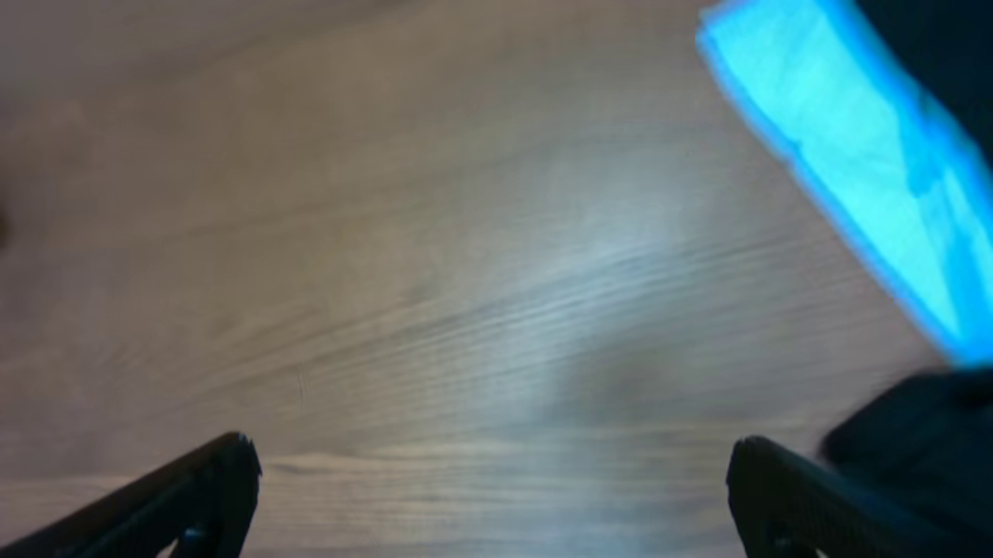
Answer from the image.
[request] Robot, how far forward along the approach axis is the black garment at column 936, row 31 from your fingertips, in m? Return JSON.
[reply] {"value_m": 0.291}
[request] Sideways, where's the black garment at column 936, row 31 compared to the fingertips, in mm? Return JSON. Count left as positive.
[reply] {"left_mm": -285}
